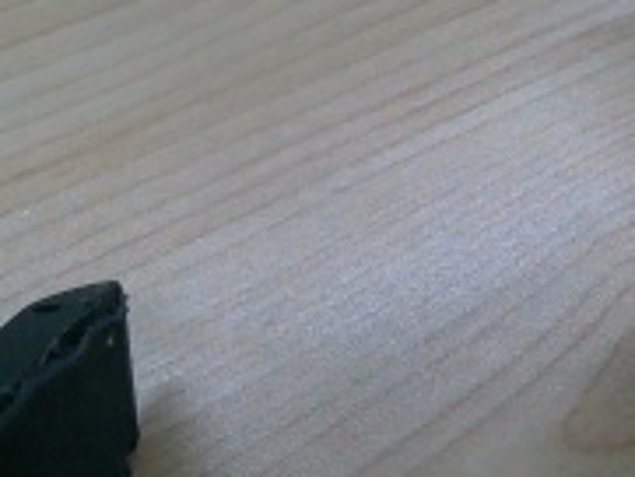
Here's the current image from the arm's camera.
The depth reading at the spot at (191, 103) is five inches.
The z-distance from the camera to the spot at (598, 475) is four inches.
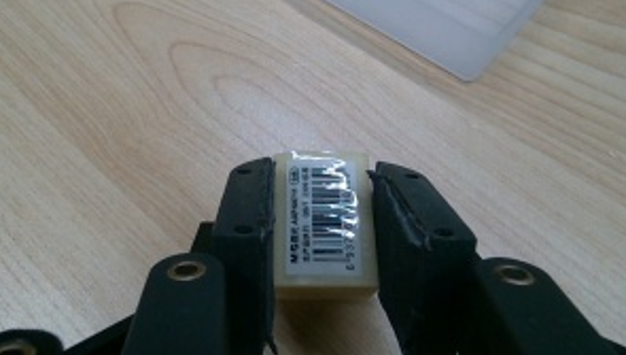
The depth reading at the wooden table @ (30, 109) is five inches.
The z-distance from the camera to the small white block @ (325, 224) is four inches.
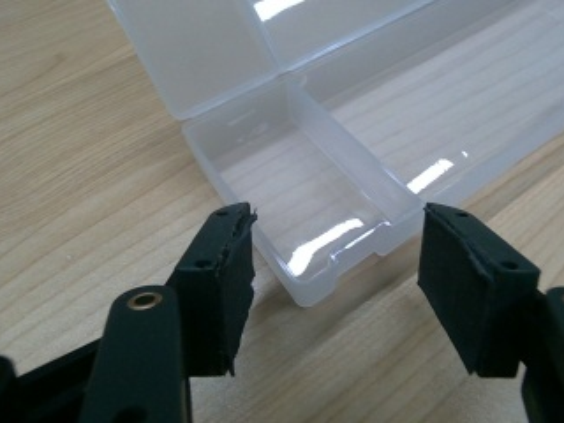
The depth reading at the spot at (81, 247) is five inches.
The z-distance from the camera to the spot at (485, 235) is three inches.
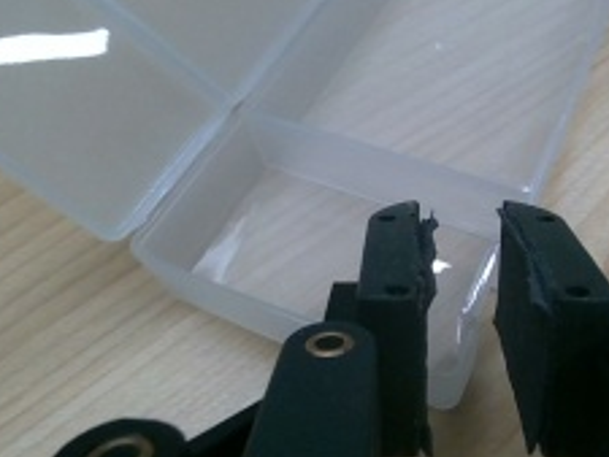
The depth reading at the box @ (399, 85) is six inches.
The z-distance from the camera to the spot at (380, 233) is four inches.
